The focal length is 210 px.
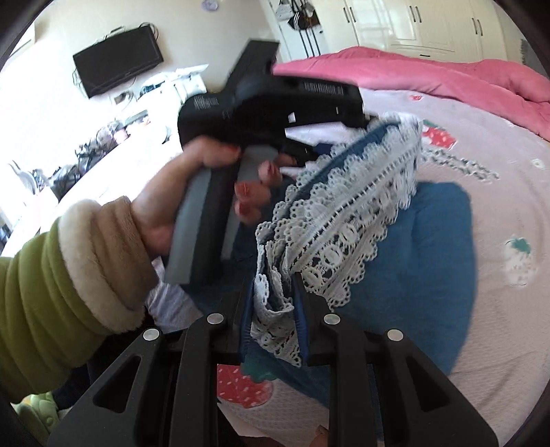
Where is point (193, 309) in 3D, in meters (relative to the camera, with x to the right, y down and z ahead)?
(-0.078, 0.080, 0.183)

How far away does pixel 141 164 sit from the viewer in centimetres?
122.8

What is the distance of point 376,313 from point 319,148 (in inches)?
6.43

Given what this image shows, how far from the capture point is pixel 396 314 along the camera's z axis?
113 mm

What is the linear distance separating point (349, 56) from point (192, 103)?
4.441 feet

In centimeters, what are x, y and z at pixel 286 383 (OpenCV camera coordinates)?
(0.9, 10.5, 11.4)

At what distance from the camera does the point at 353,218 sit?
0.413ft

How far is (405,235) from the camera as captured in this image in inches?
5.69

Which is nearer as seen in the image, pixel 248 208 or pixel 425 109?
pixel 248 208

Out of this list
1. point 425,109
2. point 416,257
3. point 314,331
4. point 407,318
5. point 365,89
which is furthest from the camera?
point 365,89

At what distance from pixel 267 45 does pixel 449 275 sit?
0.227 metres

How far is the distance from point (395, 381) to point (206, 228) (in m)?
0.126

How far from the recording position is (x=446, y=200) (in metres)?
0.146

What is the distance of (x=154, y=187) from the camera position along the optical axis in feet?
0.409

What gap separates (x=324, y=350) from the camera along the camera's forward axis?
64mm

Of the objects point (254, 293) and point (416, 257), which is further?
point (416, 257)

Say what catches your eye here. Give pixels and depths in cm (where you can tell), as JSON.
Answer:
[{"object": "pink quilt", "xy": [429, 75]}, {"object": "blue pants", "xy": [429, 241], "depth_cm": 13.4}, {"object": "bed", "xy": [498, 164]}]

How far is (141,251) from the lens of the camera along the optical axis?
0.124 meters
